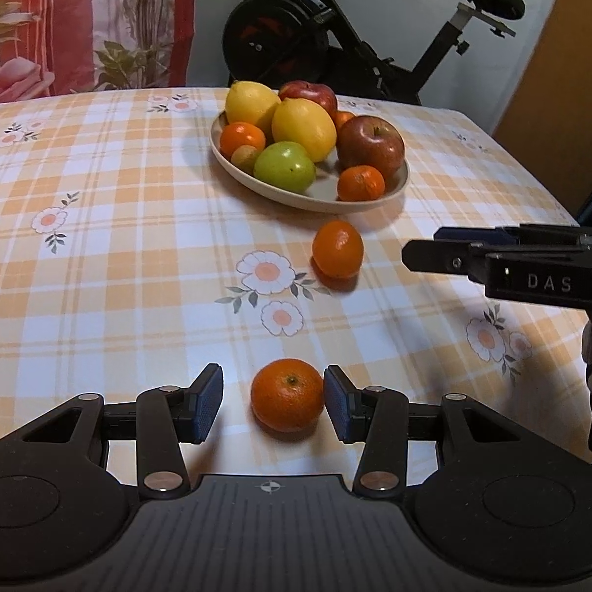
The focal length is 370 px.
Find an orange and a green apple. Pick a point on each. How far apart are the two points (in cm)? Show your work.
Orange: pixel (288, 402), depth ≈ 16.5 cm
Green apple: pixel (285, 165), depth ≈ 27.0 cm
Difference across the image ≈ 14.6 cm
Depth difference = 27.0 - 16.5 = 10.5 cm
Straight-line distance = √(difference across the image² + depth difference²) = √(14.6² + 10.5²) = 18.0 cm
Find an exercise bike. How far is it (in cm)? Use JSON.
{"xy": [274, 42], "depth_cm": 116.9}
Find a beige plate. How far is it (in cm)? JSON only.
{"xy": [323, 187], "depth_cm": 32.1}
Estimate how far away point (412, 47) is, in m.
1.147
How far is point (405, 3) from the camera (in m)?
1.040
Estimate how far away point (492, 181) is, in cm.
41.6
